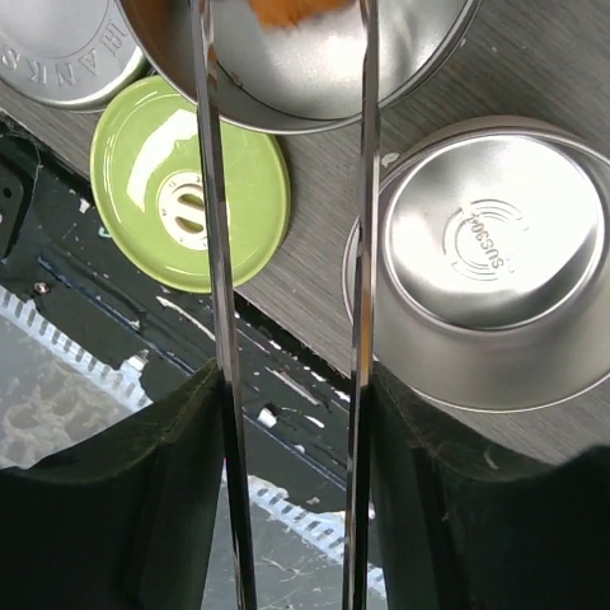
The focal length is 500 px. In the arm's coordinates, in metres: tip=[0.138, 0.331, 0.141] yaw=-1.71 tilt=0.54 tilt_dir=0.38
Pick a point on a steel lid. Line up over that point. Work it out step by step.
Steel lid: at (494, 223)
Where the gripper would land: (370, 251)
Offset right in the picture ≈ 0.060 m
Offset up in the picture ≈ 0.021 m
Picture right, in the arm's axes = (cos(yaw), sin(yaw)) = (cos(-1.71), sin(-1.71)) = (-0.139, -0.990)
Picture up, in the arm's axes = (-sin(yaw), cos(yaw)) = (0.990, -0.139)
Move = offset right * picture right + offset up * picture up = 0.060 * (-0.139, -0.990) + 0.021 * (0.990, -0.139) = (0.012, -0.062) m
New position = tip + move = (0.138, 0.331) + (0.012, -0.062) = (0.150, 0.269) m
Length of the move = sqrt(0.012^2 + (-0.062)^2) = 0.063 m
Already lined up (within 0.02 m)? 0.063 >= 0.02, so no
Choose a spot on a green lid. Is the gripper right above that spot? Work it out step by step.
Green lid: at (145, 155)
Where the gripper would land: (370, 251)
Offset right in the picture ≈ -0.119 m
Offset up in the picture ≈ 0.047 m
Picture right, in the arm's axes = (cos(yaw), sin(yaw)) = (cos(-1.71), sin(-1.71)) = (-0.139, -0.990)
Picture up, in the arm's axes = (-sin(yaw), cos(yaw)) = (0.990, -0.139)
Move = offset right * picture right + offset up * picture up = -0.119 * (-0.139, -0.990) + 0.047 * (0.990, -0.139) = (0.063, 0.111) m
New position = tip + move = (0.138, 0.331) + (0.063, 0.111) = (0.201, 0.442) m
Length of the move = sqrt(0.063^2 + 0.111^2) = 0.128 m
Lined up (within 0.02 m)? 0.128 >= 0.02, so no
